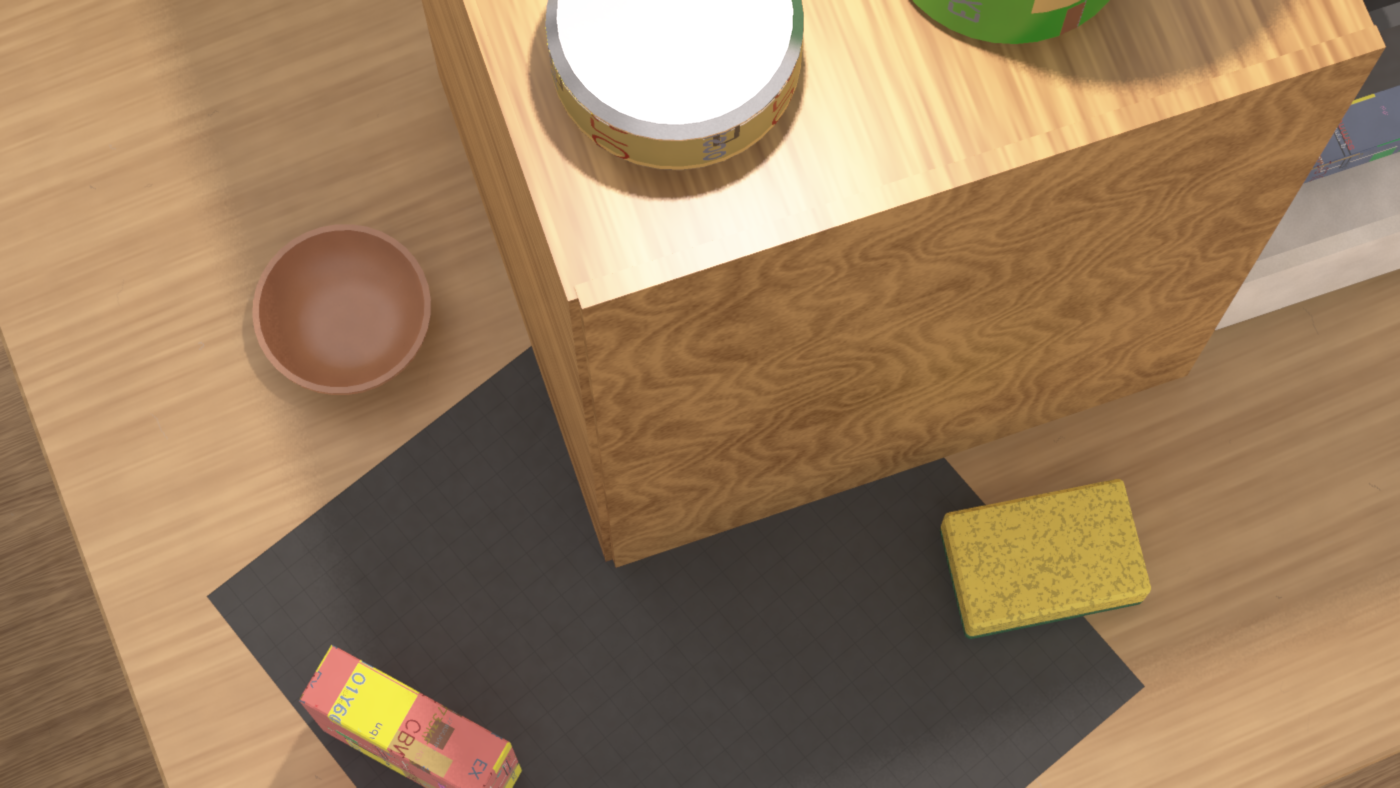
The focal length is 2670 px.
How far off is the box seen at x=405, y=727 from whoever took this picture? Roughly 114.4 cm.
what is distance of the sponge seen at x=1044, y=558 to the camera Roughly 122.2 cm.
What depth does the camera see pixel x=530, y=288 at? Roughly 110.7 cm.
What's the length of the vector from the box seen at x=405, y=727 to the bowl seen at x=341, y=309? Roughly 23.3 cm.
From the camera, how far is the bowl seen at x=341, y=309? Roughly 128.0 cm.
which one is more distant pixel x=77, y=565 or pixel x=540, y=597 Pixel x=77, y=565.
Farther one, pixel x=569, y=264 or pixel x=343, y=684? Pixel x=343, y=684.
